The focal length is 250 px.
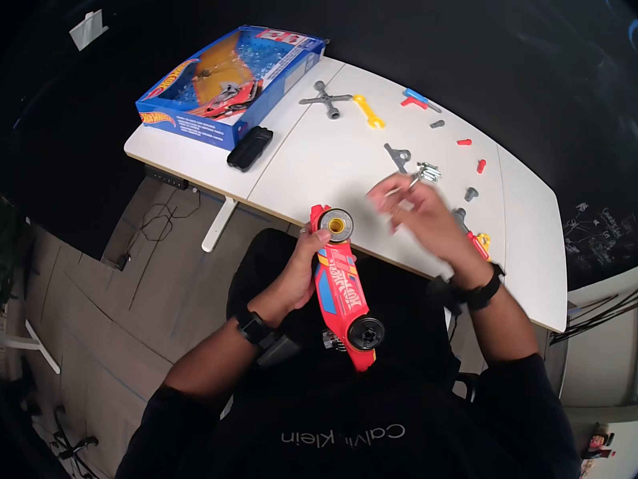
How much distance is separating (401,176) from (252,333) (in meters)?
0.28

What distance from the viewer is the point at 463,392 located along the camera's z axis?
383 millimetres

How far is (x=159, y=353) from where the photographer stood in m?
0.87

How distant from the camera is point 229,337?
304mm

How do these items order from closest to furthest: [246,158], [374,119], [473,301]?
[473,301] < [246,158] < [374,119]

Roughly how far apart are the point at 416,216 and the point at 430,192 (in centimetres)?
3.6

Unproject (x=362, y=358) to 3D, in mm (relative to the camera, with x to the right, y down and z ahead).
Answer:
(57, 163, 303)

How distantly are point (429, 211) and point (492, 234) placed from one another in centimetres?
39.3

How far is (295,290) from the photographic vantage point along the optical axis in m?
0.31

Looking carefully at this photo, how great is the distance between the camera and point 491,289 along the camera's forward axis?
25.4 centimetres

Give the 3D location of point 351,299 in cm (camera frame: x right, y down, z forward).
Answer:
(4.1, 7.6, 30.2)

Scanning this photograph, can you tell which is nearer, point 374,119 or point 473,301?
point 473,301

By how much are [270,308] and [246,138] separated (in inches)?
13.43

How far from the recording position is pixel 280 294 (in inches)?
12.31

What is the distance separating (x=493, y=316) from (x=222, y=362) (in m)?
0.37

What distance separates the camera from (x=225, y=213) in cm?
114.3

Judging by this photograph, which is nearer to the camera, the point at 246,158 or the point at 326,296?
the point at 326,296

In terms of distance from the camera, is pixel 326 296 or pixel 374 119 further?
pixel 374 119

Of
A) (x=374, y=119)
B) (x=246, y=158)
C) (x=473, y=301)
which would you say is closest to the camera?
(x=473, y=301)

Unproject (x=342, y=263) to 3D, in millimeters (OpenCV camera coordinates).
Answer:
(28, 29, 301)

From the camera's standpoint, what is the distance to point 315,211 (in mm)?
311

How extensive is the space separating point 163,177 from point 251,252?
285 mm

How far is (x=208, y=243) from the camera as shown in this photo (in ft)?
3.53
